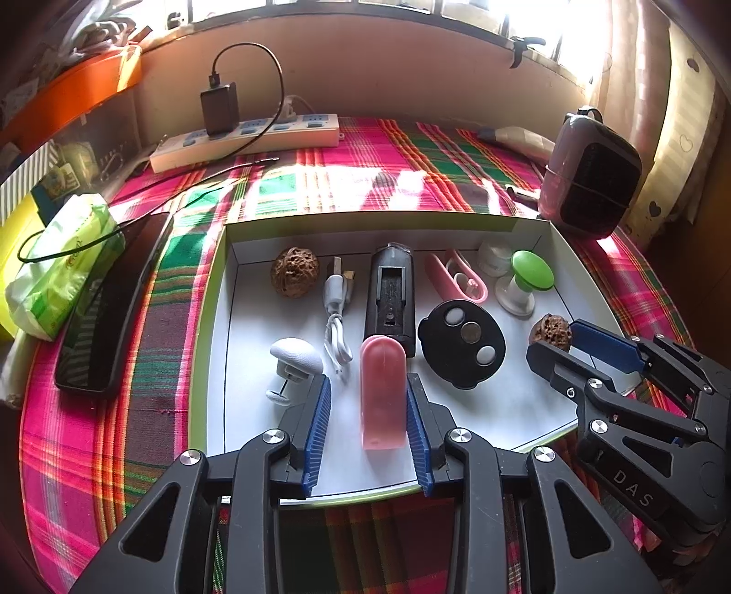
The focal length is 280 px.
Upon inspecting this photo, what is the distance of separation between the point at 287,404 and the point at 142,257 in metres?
0.162

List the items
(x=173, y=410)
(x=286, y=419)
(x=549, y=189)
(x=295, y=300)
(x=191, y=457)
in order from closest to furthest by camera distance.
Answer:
(x=191, y=457), (x=286, y=419), (x=173, y=410), (x=295, y=300), (x=549, y=189)

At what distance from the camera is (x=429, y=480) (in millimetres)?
66

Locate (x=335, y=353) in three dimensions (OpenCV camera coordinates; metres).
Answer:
(-0.015, 0.021, 0.137)

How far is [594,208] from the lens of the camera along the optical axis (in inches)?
8.12

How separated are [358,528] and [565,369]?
0.401 ft

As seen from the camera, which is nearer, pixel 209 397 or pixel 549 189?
pixel 209 397

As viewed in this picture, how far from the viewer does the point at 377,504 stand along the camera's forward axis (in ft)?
0.344

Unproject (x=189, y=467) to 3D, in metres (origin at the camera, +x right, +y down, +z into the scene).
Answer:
(-0.050, 0.045, 0.060)

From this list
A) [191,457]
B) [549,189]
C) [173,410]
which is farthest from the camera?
[549,189]

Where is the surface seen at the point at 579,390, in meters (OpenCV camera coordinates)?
(0.096, 0.036, 0.096)

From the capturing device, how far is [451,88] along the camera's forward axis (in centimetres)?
37.6

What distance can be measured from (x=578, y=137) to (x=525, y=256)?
0.506 ft

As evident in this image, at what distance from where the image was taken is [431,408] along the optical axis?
93 mm

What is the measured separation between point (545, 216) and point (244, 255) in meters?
0.288

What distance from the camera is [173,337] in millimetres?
142

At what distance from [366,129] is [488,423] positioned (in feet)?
1.319

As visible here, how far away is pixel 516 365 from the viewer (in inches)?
5.92

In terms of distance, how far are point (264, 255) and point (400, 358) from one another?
0.117 m

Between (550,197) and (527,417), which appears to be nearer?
(527,417)

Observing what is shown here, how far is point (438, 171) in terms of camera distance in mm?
287

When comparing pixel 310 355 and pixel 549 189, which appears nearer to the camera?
pixel 310 355

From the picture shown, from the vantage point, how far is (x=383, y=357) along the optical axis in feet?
0.356
